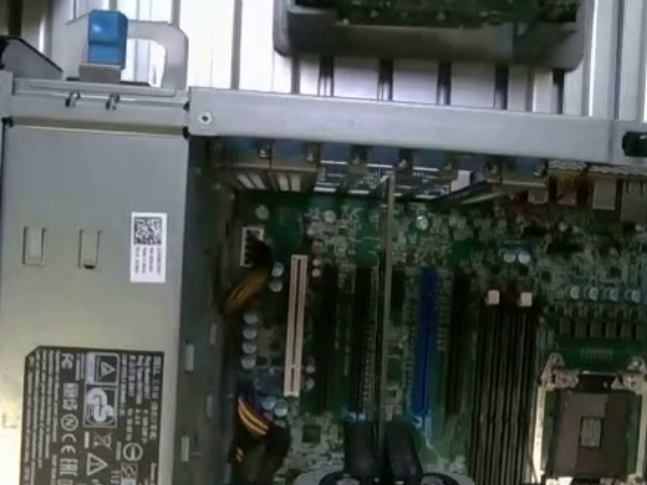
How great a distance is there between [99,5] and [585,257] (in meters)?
0.35

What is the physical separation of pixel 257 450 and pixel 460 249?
17.5cm

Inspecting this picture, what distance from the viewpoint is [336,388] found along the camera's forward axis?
1.183 ft

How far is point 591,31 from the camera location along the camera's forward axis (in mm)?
397

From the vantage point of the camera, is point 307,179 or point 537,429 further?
point 537,429

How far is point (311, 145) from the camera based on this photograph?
245 millimetres

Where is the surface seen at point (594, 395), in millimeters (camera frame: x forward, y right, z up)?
(369, 176, -100)

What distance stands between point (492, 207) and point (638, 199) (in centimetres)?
8.4

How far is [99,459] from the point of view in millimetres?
212

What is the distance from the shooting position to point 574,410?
368mm

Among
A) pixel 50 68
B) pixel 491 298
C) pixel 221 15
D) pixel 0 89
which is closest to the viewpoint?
pixel 0 89

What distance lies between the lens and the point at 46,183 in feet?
0.69

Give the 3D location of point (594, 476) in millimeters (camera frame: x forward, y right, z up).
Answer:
(368, 178, -154)

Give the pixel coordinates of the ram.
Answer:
(391, 292)

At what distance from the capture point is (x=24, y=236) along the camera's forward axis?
21.1cm

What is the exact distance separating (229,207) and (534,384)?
0.22 meters

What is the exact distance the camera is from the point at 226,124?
0.21 meters

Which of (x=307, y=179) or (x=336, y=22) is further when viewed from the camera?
(x=336, y=22)
